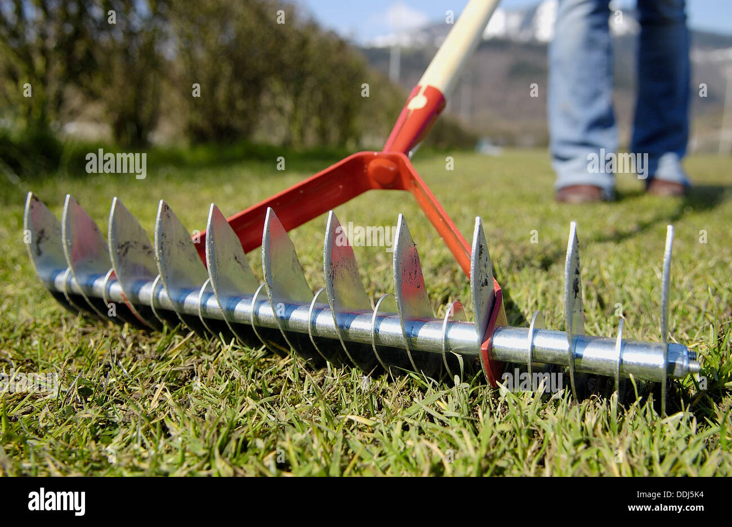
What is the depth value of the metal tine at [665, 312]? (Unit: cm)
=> Approx. 25.1 centimetres
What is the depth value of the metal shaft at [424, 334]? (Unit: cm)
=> Approx. 29.7 centimetres
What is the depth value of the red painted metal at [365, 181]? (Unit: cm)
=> Approx. 38.3 centimetres
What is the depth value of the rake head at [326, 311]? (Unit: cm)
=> Approx. 31.6 centimetres
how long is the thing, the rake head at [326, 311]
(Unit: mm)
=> Approx. 361 millimetres
